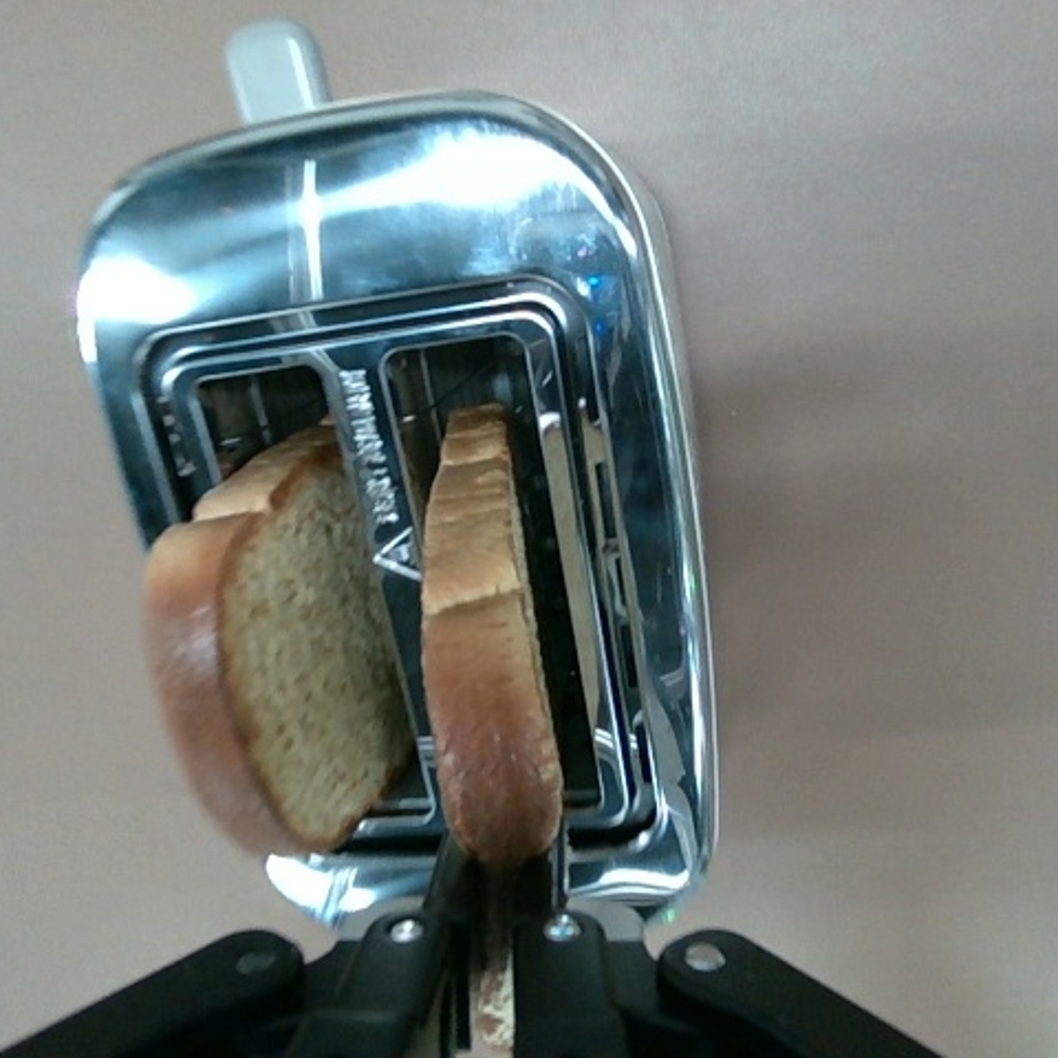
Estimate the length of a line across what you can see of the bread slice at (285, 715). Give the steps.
Real span ≈ 9.9 cm
Edges: (229, 480), (317, 849)
Span in pixels = √((317 - 229)² + (849 - 480)²) = 379 px
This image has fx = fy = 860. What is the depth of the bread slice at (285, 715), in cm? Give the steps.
Distance from the camera = focal length × real span / span in pixels = 860 × 9.9 / 379 = 22.5 cm
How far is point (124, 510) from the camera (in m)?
0.443
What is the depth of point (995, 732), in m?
0.426
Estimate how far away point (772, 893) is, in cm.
48.1
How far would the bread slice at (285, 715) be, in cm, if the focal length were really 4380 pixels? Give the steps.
Distance from the camera = focal length × real span / span in pixels = 4380 × 9.9 / 379 = 114.4 cm
